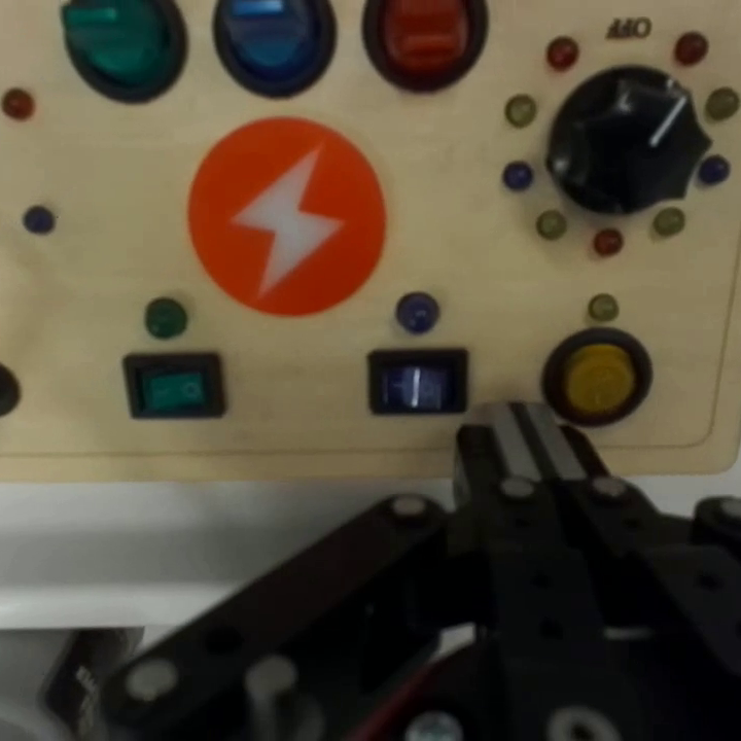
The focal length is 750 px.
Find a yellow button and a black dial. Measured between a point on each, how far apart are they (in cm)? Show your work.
Yellow button: pixel (597, 378), depth ≈ 15.4 cm
Black dial: pixel (626, 141), depth ≈ 13.0 cm
Difference across the image ≈ 4.1 cm
Depth difference = 15.4 - 13.0 = 2.4 cm
Straight-line distance = sqrt(difference across the image^2 + depth difference^2) = sqrt(4.1^2 + 2.4^2) = 4.8 cm
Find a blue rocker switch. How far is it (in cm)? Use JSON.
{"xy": [419, 383], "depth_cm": 15.9}
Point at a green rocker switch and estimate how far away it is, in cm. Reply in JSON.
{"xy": [174, 388], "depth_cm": 16.2}
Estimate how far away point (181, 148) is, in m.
0.146
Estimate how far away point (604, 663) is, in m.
0.082
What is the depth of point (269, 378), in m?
0.163
